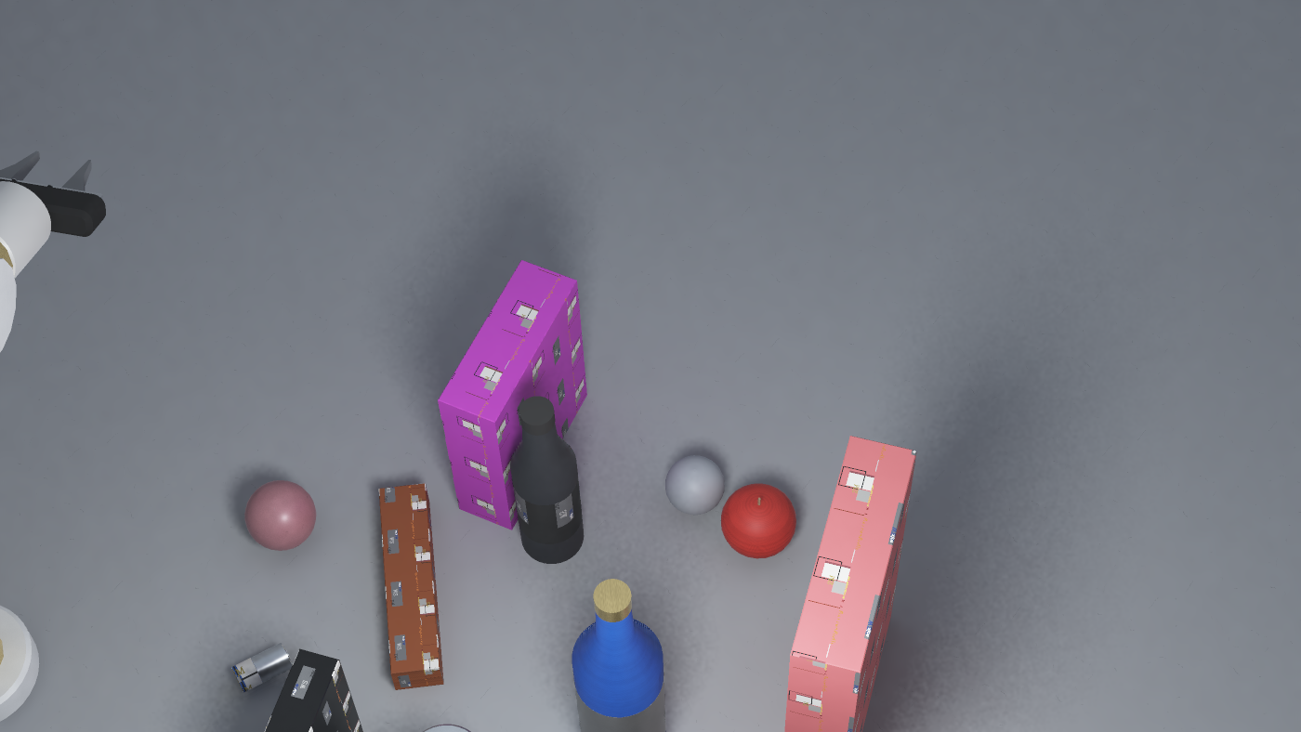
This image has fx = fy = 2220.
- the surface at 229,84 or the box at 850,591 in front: The box at 850,591.
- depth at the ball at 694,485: 209 cm.
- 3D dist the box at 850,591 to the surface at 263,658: 59 cm.
